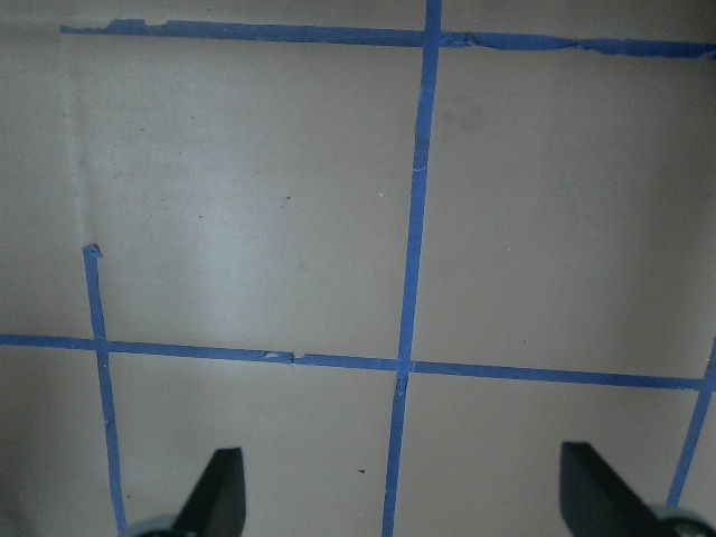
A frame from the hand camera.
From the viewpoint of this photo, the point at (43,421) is 44.5 cm away.
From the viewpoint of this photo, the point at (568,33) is 33.3 cm away.
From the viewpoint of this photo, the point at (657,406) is 41.2 cm away.
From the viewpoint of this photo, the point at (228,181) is 37.3 cm away.
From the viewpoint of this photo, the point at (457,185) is 36.6 cm away.
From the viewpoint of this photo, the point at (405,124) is 35.5 cm away.
